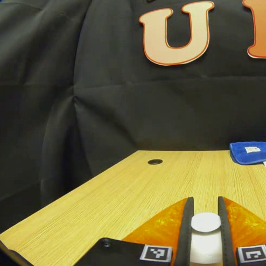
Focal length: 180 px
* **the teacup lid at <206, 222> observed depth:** 10 cm
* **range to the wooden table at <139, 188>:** 46 cm
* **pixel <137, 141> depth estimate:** 80 cm
